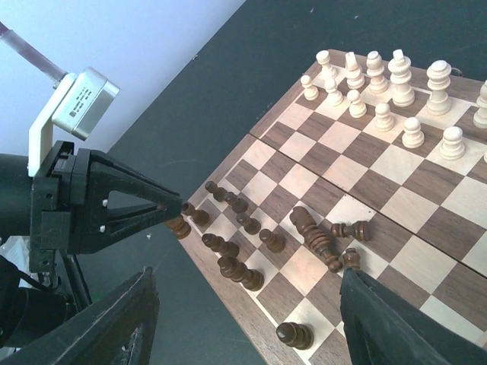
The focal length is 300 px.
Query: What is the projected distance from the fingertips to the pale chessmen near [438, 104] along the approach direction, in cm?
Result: Estimated 17.9 cm.
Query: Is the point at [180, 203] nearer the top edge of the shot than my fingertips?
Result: Yes.
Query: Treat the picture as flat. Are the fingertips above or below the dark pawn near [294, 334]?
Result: In the picture, the fingertips are above the dark pawn near [294, 334].
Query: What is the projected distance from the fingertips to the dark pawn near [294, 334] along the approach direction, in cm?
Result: Estimated 5.7 cm.
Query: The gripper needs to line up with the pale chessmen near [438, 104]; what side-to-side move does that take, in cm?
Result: Should be 15.8 cm right.
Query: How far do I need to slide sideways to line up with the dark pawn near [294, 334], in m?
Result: Should be 0.031 m right.
